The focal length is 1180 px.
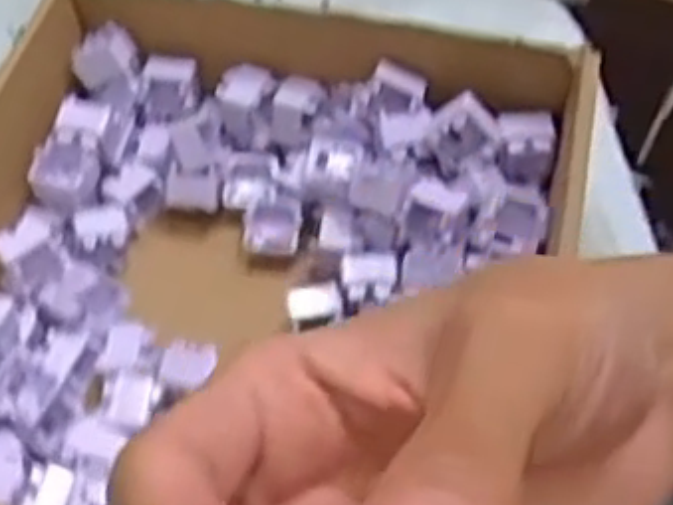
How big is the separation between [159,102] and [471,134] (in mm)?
125

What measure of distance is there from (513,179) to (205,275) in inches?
4.74

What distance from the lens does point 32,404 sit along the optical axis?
15.31 inches

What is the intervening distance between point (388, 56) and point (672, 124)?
2.536 feet

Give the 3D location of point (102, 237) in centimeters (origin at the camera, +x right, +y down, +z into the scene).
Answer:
(-8.6, -0.6, 43.0)

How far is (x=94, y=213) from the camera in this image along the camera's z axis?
44.0 centimetres

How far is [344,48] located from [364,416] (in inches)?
9.59

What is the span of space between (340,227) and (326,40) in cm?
7.0

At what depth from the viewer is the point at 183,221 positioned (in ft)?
1.48

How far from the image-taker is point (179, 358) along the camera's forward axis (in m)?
0.40

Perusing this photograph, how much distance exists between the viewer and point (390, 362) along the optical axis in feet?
0.71

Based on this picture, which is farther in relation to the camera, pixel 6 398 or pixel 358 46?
pixel 358 46

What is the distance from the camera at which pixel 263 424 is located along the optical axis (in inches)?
8.26

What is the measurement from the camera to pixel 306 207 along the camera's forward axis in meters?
0.44

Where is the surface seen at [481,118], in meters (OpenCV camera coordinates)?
(0.051, -0.048, 0.419)

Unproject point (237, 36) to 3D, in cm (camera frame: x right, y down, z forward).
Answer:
(-3.8, -8.2, 44.5)

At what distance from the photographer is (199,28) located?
0.45 metres

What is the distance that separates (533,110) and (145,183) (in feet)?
0.48

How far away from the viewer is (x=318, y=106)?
1.468 ft
